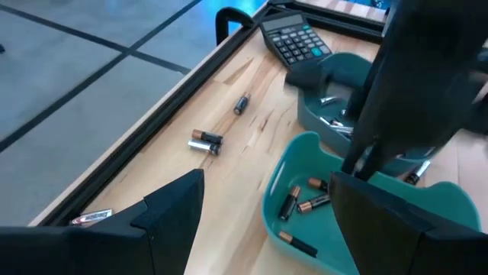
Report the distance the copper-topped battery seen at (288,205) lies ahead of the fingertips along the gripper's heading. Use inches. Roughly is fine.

About 7 inches.

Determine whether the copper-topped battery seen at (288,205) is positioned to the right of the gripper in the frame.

Yes.

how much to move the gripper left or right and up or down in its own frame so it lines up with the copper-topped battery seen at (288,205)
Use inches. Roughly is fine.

Right by 2 inches / down by 5 inches.

